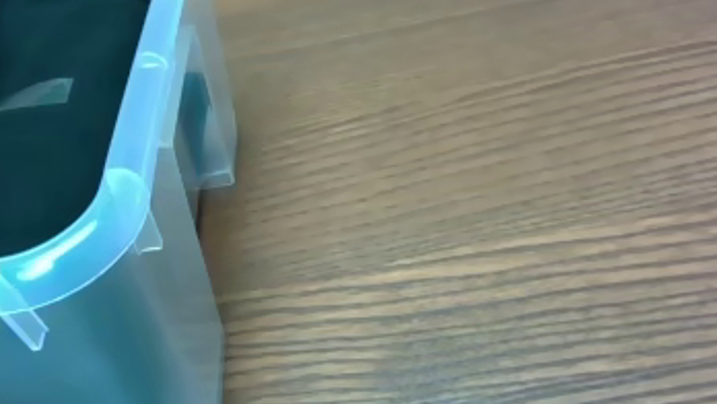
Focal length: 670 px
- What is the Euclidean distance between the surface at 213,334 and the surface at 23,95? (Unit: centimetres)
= 12.0
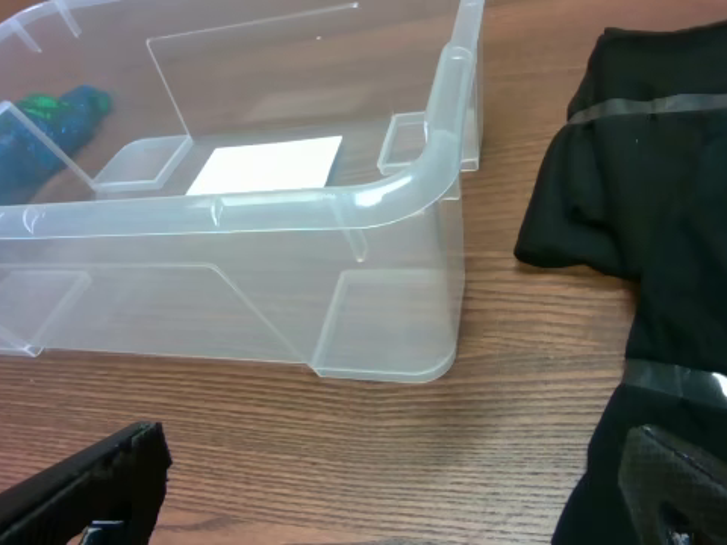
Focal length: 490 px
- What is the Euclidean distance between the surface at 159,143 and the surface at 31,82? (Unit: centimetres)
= 10.9
